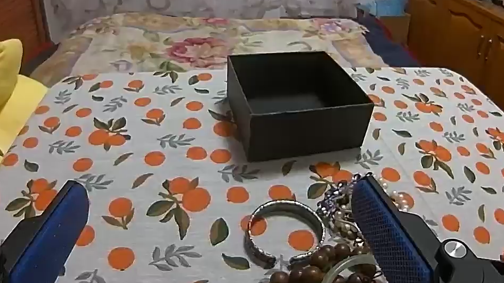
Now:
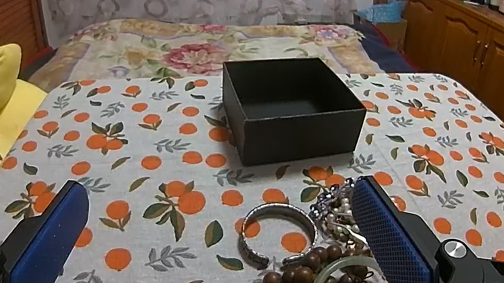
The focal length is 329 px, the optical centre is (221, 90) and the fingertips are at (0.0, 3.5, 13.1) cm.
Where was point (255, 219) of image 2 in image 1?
[261, 216]
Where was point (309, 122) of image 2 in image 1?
[316, 117]
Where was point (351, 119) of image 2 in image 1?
[358, 114]
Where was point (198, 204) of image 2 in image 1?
[203, 201]
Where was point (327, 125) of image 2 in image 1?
[334, 119]
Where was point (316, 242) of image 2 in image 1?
[323, 240]
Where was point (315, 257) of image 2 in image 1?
[323, 255]
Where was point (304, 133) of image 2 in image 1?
[310, 128]
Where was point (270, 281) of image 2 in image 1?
[277, 281]
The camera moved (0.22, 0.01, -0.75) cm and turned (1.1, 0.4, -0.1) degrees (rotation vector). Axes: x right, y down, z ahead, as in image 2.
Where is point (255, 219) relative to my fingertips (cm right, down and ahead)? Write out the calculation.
Same point in image 1: (261, 216)
Lens distortion: small
Without the rotation = (261, 216) rotated by (-1.1, -0.4, 0.1) degrees = (259, 223)
Parallax in x = 259 - 255 = 4 px, too small to triangulate
Depth by eye ≈ 26.0 cm
Right of the camera ≈ 2.9 cm
Down from the camera ≈ 10.9 cm
From the fingertips = (right, down, depth) - fingertips = (2.9, 10.9, 26.0) - (0.0, 3.5, 13.1) = (2.9, 7.4, 12.9) cm
Would closing now pinch that exact spot? no
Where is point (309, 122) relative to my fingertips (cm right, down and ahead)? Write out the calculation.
Same point in image 1: (316, 117)
Lens distortion: small
Without the rotation = (316, 117) rotated by (-1.1, -0.4, 0.1) degrees = (314, 123)
Parallax in x = 314 - 309 = 5 px, too small to triangulate
Depth by eye ≈ 30.0 cm
Right of the camera ≈ 8.3 cm
Down from the camera ≈ 3.0 cm
From the fingertips = (right, down, depth) - fingertips = (8.3, 3.0, 30.0) - (0.0, 3.5, 13.1) = (8.3, -0.5, 16.9) cm
Would closing now pinch that exact spot? no
